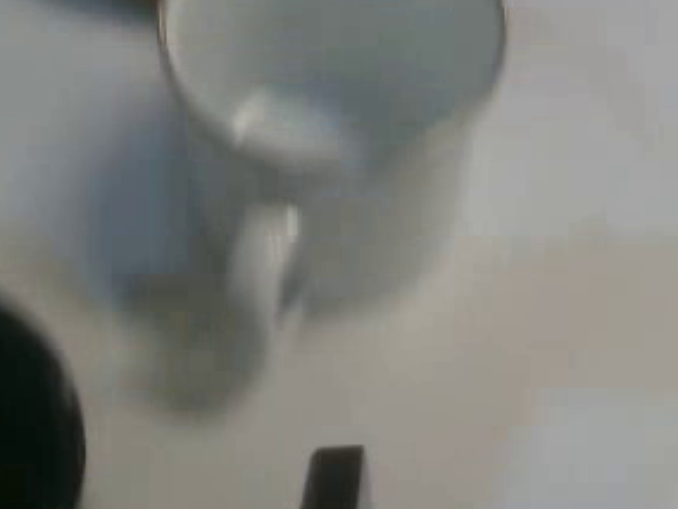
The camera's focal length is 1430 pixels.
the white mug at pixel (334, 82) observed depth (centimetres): 41.4
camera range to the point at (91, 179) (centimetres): 41.6
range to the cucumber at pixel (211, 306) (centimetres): not in frame
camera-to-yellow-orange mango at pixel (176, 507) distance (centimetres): no yellow-orange mango in view
